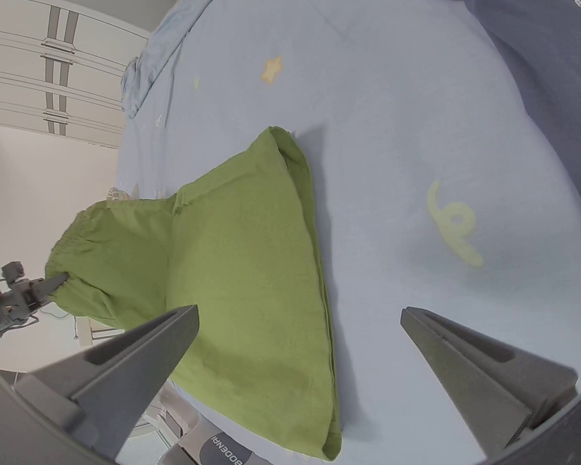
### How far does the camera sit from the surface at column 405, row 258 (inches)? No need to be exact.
5 in

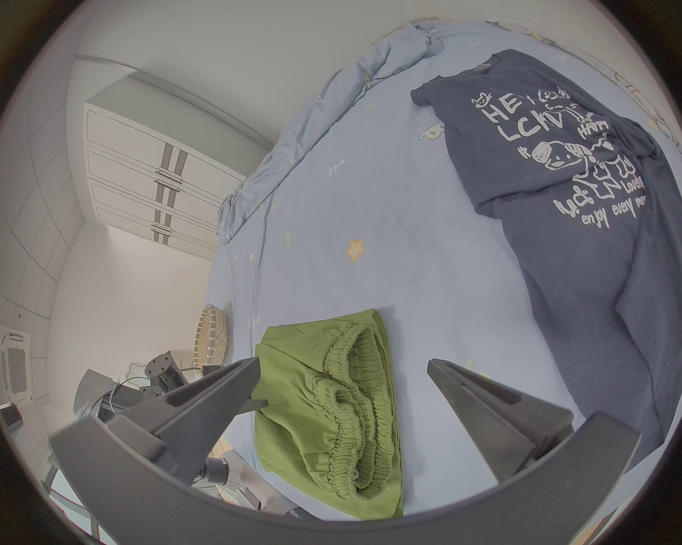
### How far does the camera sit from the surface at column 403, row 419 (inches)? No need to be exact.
6 in

